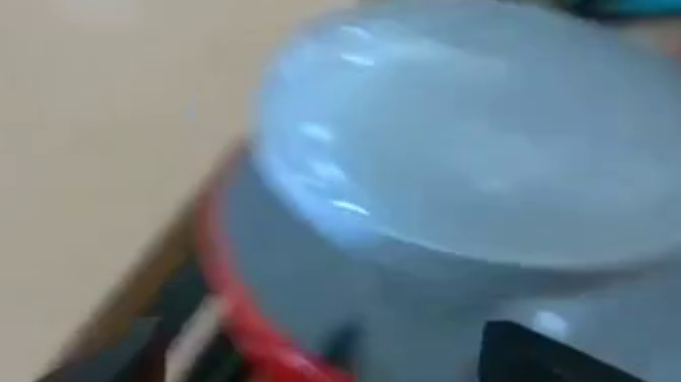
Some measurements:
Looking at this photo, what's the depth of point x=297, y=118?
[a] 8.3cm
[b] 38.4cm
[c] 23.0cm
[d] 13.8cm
d
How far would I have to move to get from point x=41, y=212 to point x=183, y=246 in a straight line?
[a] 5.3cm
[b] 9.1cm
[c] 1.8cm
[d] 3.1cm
b
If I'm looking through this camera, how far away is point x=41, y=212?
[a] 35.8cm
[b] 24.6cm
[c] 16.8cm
a
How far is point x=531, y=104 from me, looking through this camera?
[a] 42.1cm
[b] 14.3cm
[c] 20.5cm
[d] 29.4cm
b
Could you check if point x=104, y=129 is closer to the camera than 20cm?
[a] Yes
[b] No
b
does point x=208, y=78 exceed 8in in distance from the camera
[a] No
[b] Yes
b
